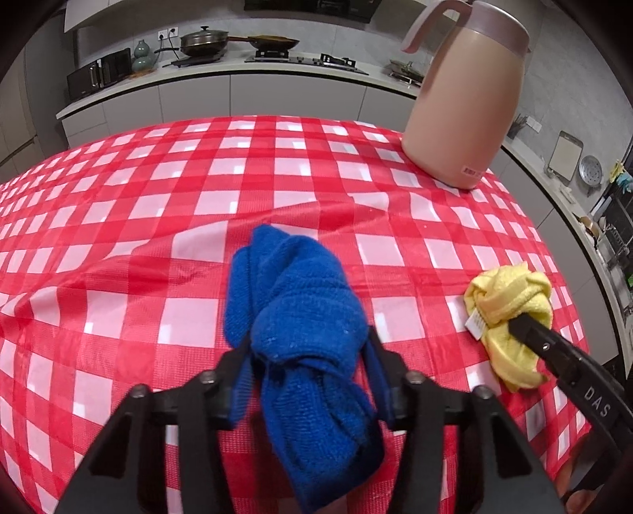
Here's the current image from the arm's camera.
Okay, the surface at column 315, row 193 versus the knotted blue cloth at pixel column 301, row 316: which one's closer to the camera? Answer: The knotted blue cloth at pixel column 301, row 316
